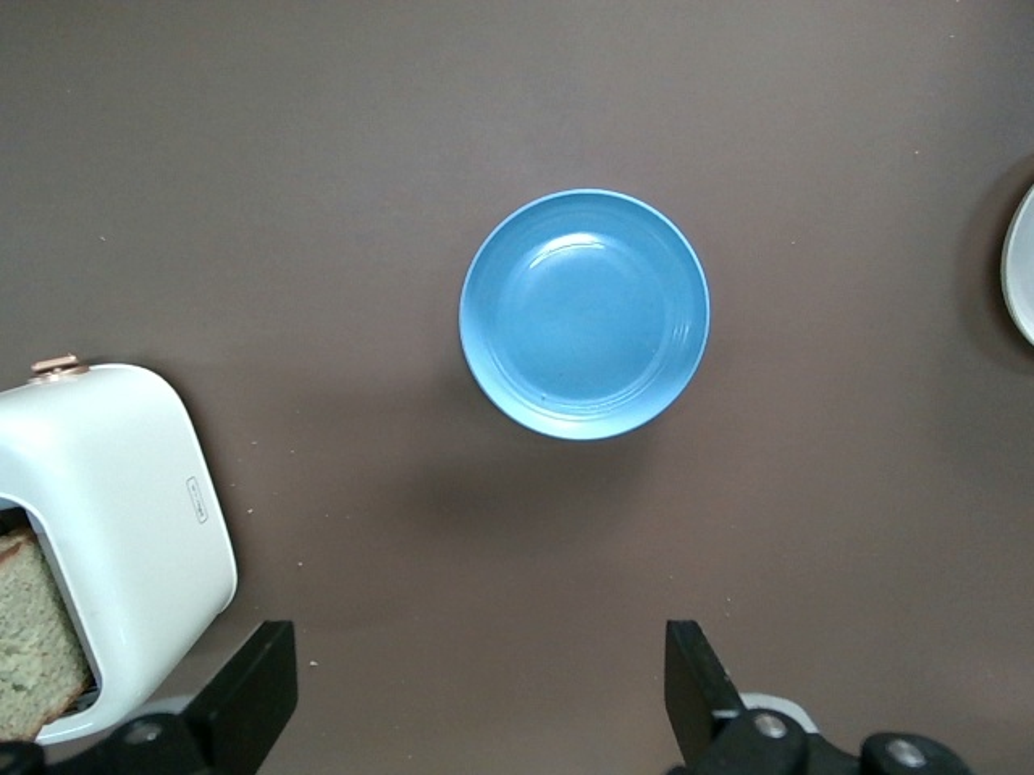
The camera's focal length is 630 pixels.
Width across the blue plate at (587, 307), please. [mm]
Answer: 196 mm.
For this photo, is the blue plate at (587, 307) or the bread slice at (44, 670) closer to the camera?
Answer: The bread slice.
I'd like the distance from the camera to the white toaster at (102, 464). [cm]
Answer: 39.9 cm.
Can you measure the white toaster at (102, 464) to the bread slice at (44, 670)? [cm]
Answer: 12.4 cm.
